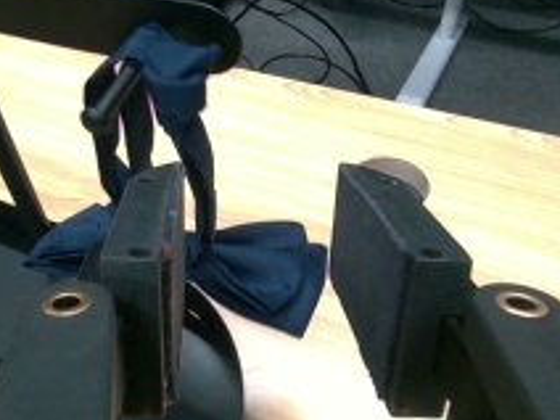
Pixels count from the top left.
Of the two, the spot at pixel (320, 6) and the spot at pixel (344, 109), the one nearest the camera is the spot at pixel (344, 109).
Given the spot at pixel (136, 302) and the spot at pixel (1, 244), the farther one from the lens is the spot at pixel (1, 244).
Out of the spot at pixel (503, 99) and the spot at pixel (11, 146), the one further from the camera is the spot at pixel (503, 99).
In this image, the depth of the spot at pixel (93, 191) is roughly 371mm.
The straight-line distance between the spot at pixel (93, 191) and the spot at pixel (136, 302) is 316mm.
